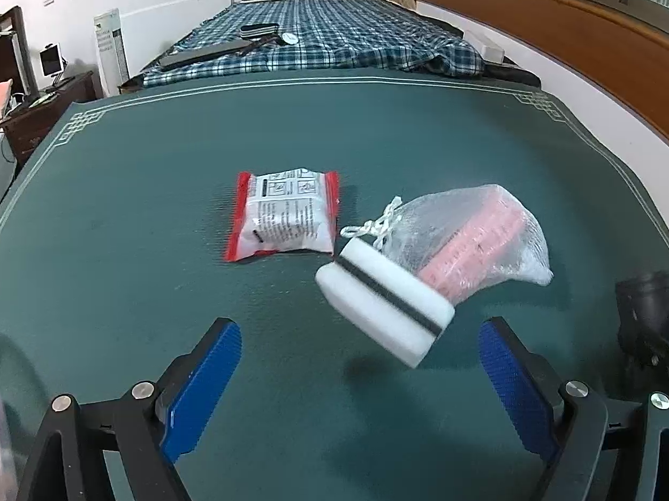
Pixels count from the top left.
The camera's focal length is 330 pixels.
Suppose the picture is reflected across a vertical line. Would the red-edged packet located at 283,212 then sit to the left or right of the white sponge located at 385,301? right
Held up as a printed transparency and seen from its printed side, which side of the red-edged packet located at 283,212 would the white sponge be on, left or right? right
